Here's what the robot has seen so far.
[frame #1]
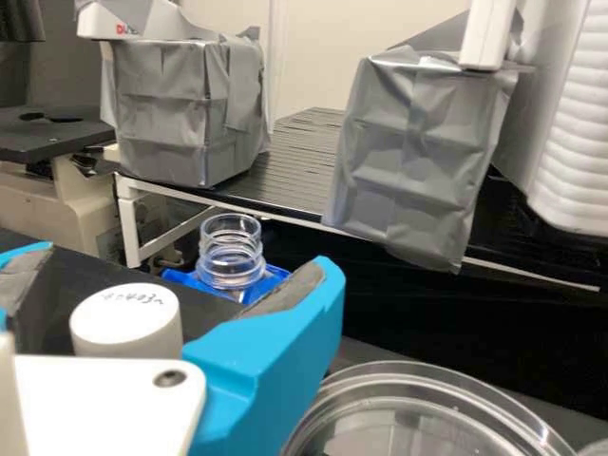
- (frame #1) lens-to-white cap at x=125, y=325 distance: 14.8 cm
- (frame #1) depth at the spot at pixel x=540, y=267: 27.2 cm
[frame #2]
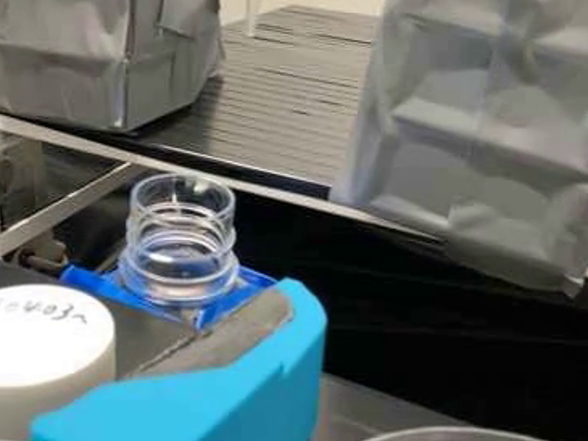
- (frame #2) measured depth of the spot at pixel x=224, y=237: 22.8 cm
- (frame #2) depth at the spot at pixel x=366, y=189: 27.6 cm
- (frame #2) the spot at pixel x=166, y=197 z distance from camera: 23.5 cm
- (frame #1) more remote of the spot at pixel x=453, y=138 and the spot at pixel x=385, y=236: The spot at pixel x=385, y=236
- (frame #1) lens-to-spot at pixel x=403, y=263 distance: 52.0 cm
